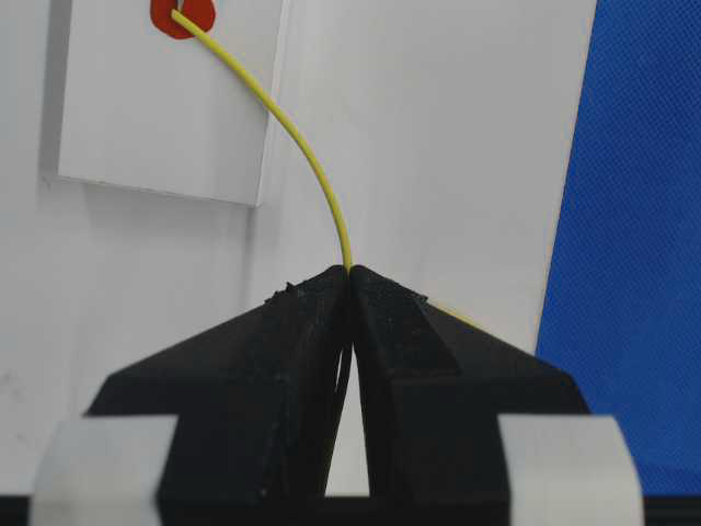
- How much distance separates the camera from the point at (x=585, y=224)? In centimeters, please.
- 22.0 centimetres
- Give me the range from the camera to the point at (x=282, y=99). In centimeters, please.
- 20.7 centimetres
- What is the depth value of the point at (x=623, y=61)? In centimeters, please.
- 21.4 centimetres
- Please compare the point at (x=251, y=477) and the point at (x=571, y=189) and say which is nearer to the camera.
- The point at (x=251, y=477)
